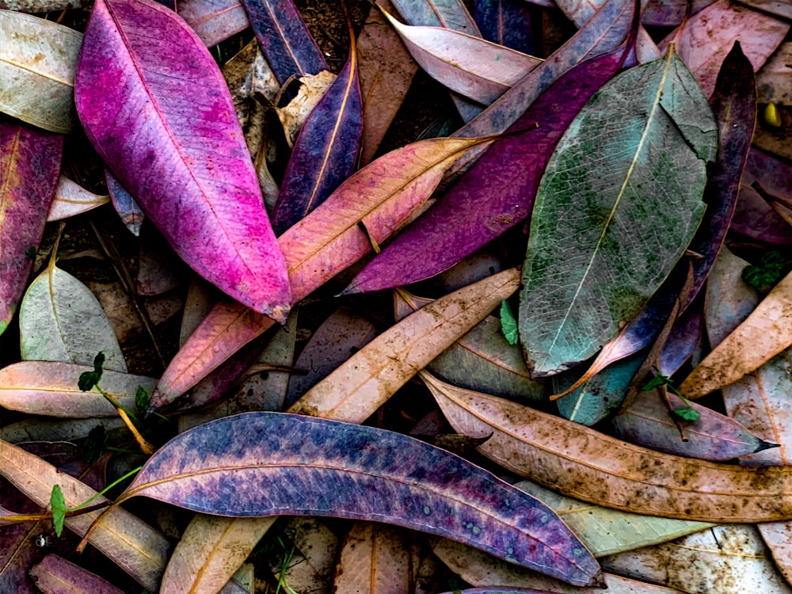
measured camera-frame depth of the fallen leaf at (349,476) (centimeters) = 23.7
